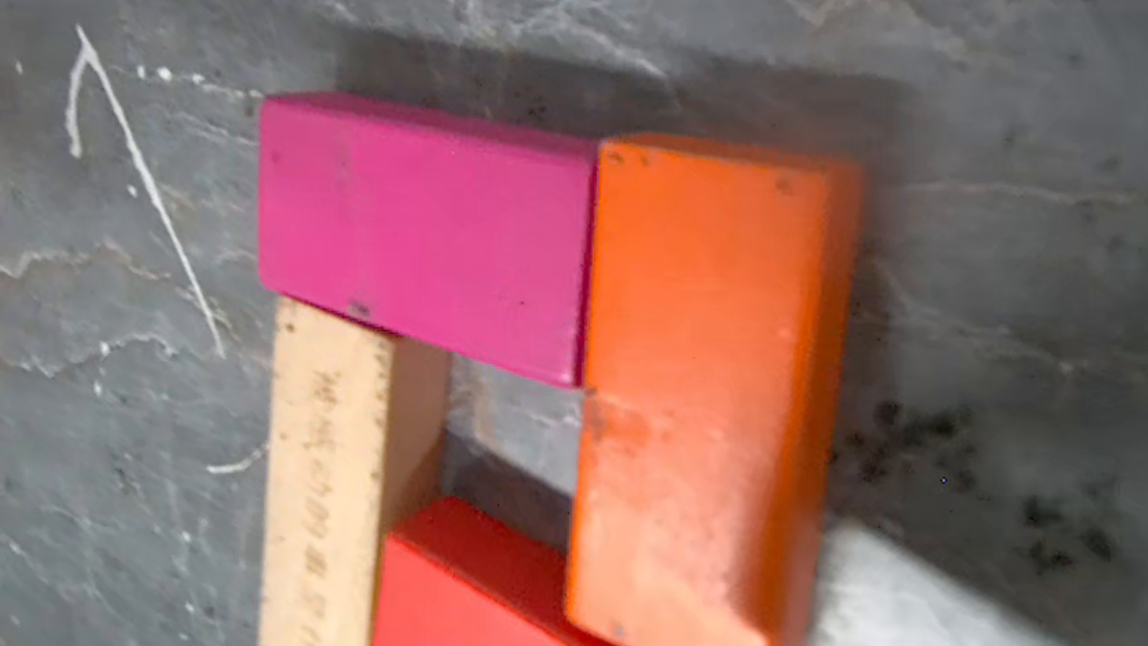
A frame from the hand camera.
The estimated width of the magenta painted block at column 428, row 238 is 30 mm.
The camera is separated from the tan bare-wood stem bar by 143 mm.
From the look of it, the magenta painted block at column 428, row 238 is 125 mm from the camera.
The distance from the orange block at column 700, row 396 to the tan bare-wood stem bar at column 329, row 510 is 69 mm.
